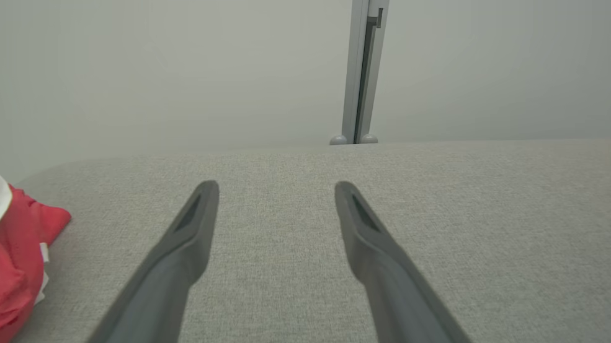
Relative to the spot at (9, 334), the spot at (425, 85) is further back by 0.497 m.
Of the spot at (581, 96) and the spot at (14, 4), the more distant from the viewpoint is the spot at (581, 96).
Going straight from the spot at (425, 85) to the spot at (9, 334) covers 0.712 m.
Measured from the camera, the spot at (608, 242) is 0.245 m away.
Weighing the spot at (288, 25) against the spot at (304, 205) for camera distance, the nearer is the spot at (304, 205).
